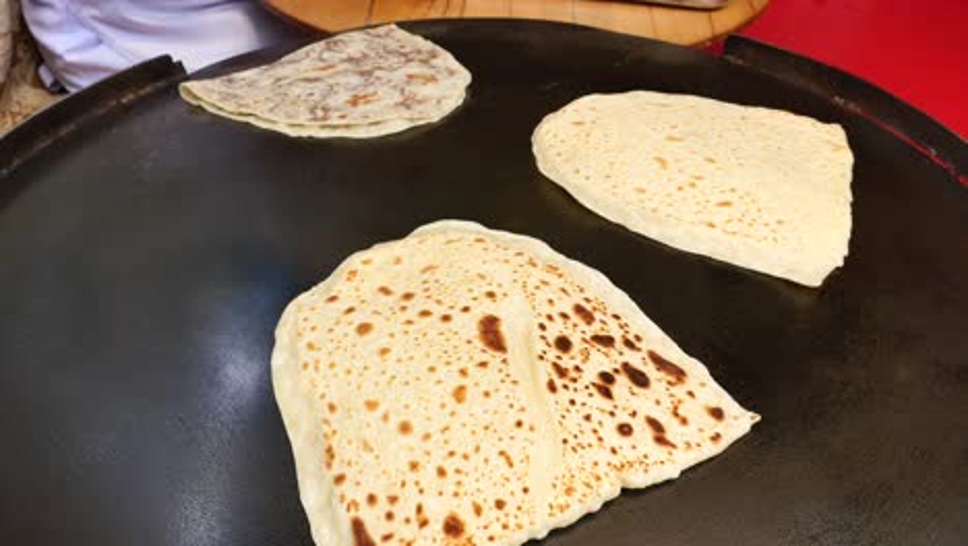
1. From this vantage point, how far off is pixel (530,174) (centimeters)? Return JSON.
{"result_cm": 108.2}
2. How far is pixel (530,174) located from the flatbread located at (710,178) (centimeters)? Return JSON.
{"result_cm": 16.2}
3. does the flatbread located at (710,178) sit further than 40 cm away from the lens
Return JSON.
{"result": true}
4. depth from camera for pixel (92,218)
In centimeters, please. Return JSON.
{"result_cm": 101.2}
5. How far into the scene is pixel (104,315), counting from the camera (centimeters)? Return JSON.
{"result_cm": 93.2}
